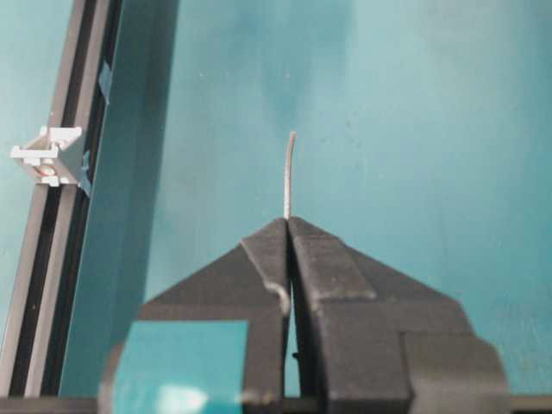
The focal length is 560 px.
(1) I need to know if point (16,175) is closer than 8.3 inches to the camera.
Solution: No
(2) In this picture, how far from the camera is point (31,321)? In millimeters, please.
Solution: 235
